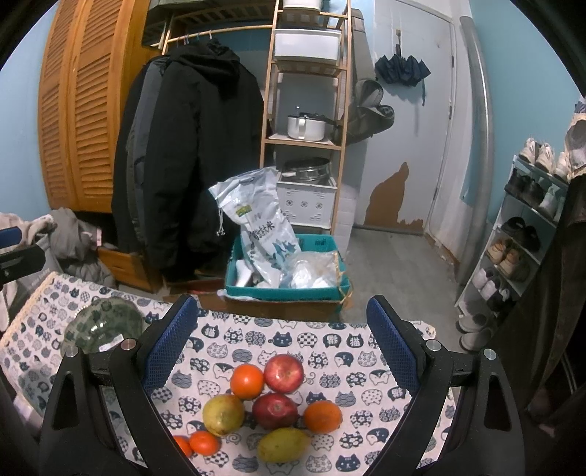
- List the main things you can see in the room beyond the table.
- There are hanging jackets, a tall shelf unit with a white pot, a teal bin with plastic bags, a pale door, a wooden louvred cabinet and a rack of shoes.
- Distance of the cat-print tablecloth near (329, 348) from the lens, in centimeters?
- 41.6 centimeters
- For this photo, is the surface at (259, 171) or the point near (223, 413) closer to the camera?
- The point near (223, 413)
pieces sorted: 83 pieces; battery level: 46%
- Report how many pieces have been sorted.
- 83 pieces
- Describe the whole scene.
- A gripper with dark blue pads reaches over a table covered in a patterned cloth, where several red, orange and yellow-green fruits or vegetables lie. Behind the table are a teal bin holding plastic bags, a tall shelf unit and dark jackets hanging up. A rack of shoes stands on the right, near a pale door with a brown patch.
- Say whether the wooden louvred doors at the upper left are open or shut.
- They look shut.
